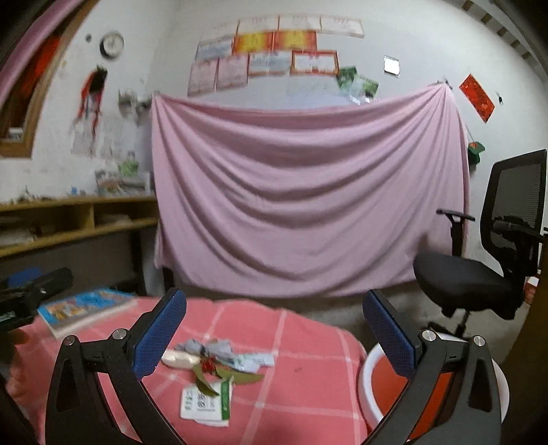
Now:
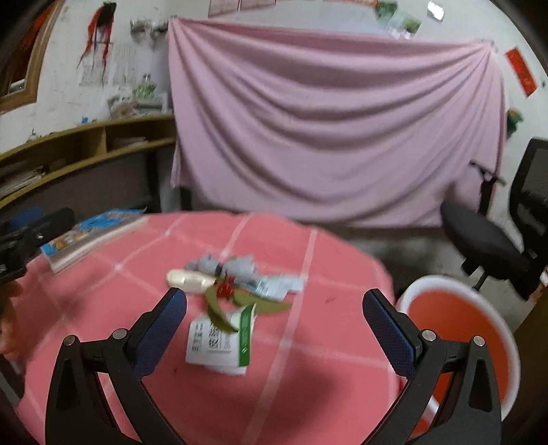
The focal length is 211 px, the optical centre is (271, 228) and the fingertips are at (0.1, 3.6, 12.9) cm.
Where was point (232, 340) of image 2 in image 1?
[215, 401]
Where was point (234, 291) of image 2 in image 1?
[216, 367]
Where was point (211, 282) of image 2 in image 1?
[197, 360]
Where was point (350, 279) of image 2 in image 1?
[317, 351]
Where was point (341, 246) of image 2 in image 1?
[308, 323]
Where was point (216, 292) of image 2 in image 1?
[201, 368]
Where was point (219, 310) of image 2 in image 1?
[204, 380]
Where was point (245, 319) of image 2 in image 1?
[224, 386]
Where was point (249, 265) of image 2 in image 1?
[227, 346]
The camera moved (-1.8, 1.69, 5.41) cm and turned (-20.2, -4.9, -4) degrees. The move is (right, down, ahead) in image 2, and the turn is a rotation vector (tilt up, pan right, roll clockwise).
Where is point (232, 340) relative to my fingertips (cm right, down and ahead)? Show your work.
Match in image 1: (215, 401)
Lens distortion: too large to triangulate
Estimated depth ~ 13.4 cm
Right of the camera ~ -2.8 cm
Down from the camera ~ 8.1 cm
From the fingertips = (right, down, depth) - fingertips = (-2.8, 8.1, 13.4) - (0.1, 3.6, 12.9) = (-2.9, 4.5, 0.5) cm
Would the fingertips close on that exact spot? no
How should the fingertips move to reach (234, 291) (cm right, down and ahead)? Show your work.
Match in image 1: (216, 367)
Lens distortion: too large to triangulate
Estimated depth ~ 19.7 cm
Right of the camera ~ -3.6 cm
Down from the camera ~ 6.2 cm
From the fingertips = (right, down, depth) - fingertips = (-3.6, 6.2, 19.7) - (0.1, 3.6, 12.9) = (-3.7, 2.6, 6.8) cm
Would the fingertips close on that exact spot? no
